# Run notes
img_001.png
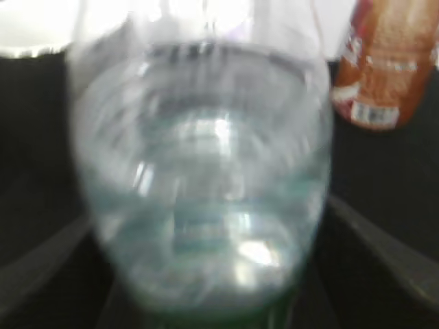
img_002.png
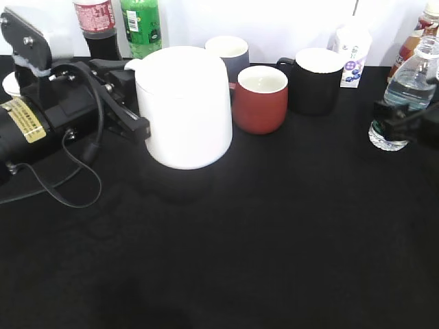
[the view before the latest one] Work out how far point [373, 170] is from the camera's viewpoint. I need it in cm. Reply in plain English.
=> Somewhere near 18.9 centimeters.
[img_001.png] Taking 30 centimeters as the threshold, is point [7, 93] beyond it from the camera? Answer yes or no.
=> No
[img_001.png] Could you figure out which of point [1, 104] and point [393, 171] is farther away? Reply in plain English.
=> Looks like point [393, 171].
